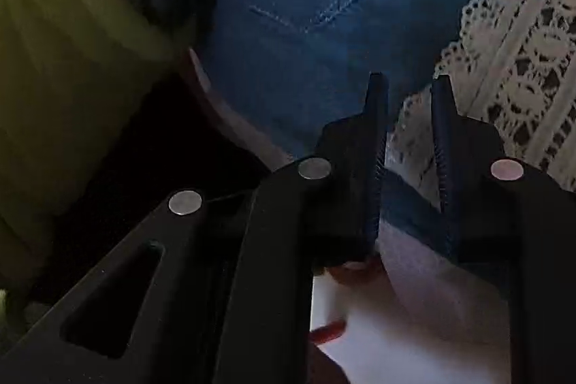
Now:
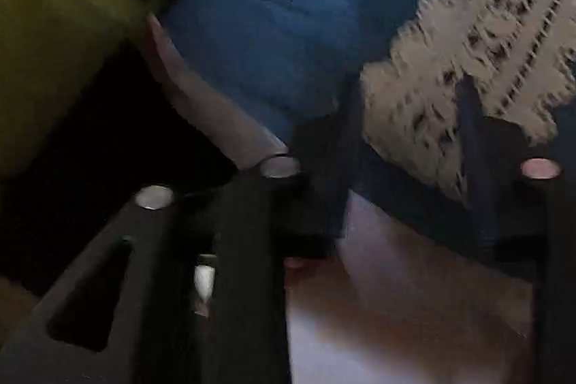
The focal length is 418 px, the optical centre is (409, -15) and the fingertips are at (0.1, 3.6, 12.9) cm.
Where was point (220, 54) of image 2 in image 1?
[257, 86]
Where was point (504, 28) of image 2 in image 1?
[556, 49]
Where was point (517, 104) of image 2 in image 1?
[570, 138]
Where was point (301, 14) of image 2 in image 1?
[334, 37]
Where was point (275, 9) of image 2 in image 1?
[307, 32]
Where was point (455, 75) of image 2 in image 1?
[503, 110]
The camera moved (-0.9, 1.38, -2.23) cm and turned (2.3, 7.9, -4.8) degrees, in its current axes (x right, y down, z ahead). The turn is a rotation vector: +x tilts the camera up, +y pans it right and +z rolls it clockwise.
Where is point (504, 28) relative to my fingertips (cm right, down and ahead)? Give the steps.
In image 1: (556, 49)
Lens distortion: small
With the camera's turn undone = (556, 49) rotated by (-2.3, -7.9, 4.8) degrees = (488, 73)
Disparity in y = 73 - 28 = 45 px
Pixels from centre = 73 - (-15) = 88 px
Depth = (focal length · move down - pixels from centre · move ahead) / disparity = (418 · 1.38 - 88 · (-2.23)) / 45 = (576.84 - (-196.24)) / 45 = 773.08 / 45 = 17.2 cm
Right of the camera = (x - centre x) · depth / focal length = (504 - 409) · 17.2 / 418 = 3.9 cm
Down from the camera = (y - centre y) · depth / focal length = (28 - (-15)) · 17.2 / 418 = 1.8 cm
Offset = (right, down, depth) - fingertips = (3.9, 1.8, 17.2) - (0.1, 3.6, 12.9) = (3.8, -1.8, 4.3) cm
If I closed now, would that point be between the fingertips? no
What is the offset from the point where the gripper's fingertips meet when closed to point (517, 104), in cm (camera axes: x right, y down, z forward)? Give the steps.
In image 1: (570, 138)
Lens distortion: too large to triangulate
Estimated depth ≈ 14.7 cm
Right of the camera ≈ 4.0 cm
Down from the camera ≈ 4.4 cm
Offset = (right, down, depth) - fingertips = (4.0, 4.4, 14.7) - (0.1, 3.6, 12.9) = (3.9, 0.8, 1.8) cm
If I closed now, would that point be between the fingertips? no
